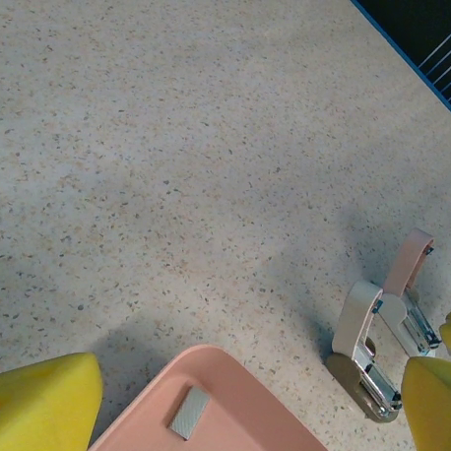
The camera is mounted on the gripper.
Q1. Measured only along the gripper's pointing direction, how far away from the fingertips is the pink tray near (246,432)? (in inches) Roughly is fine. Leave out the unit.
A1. 3

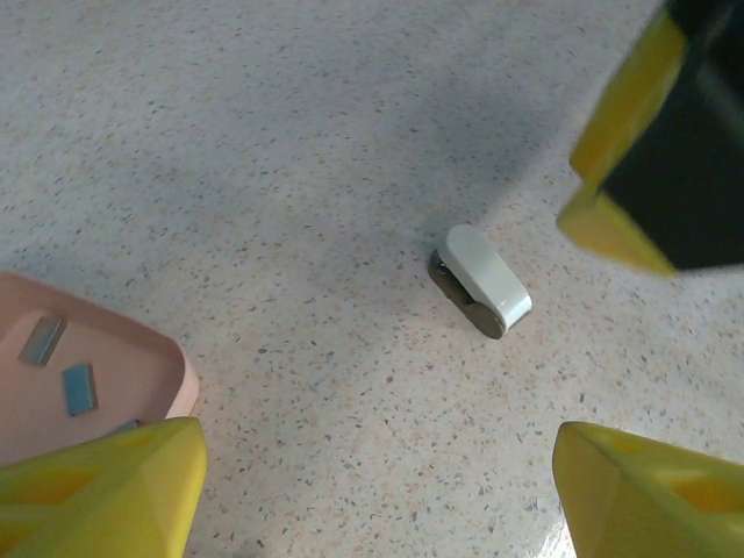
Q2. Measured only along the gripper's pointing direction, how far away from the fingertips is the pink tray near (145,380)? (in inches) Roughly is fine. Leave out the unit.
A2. 5

